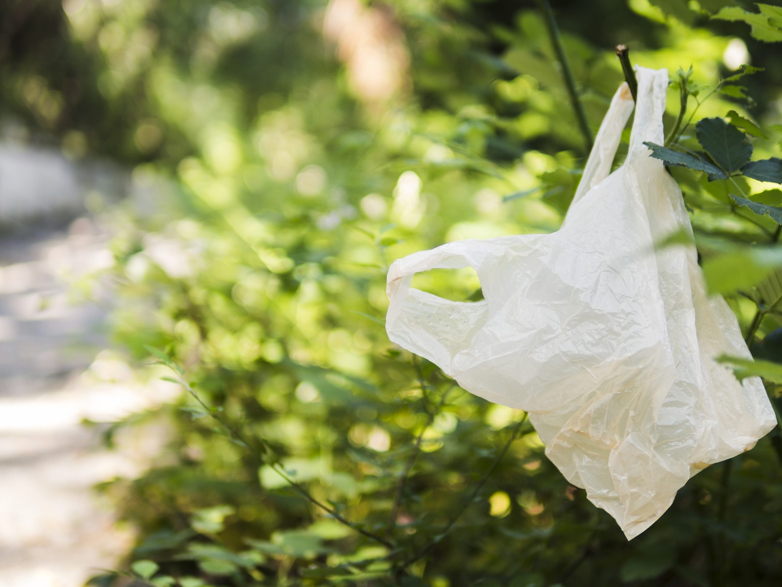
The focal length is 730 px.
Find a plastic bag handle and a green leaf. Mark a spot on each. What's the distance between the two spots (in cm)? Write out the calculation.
Plastic bag handle: pixel (436, 309), depth ~ 63.3 cm
Green leaf: pixel (686, 161), depth ~ 56.7 cm
Offset in the image plane ~ 22.3 cm
Depth offset = 63.3 - 56.7 = 6.6 cm
Total distance = sqrt(offset in the image plane**2 + depth offset**2) = sqrt(22.3**2 + 6.6**2) = 23.3 cm
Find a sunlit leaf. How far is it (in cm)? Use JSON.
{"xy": [723, 143], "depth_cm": 59.9}
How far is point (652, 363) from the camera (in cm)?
56.2
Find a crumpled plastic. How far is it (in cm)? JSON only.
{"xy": [597, 330], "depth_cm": 57.3}
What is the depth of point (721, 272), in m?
0.374
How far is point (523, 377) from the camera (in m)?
0.578
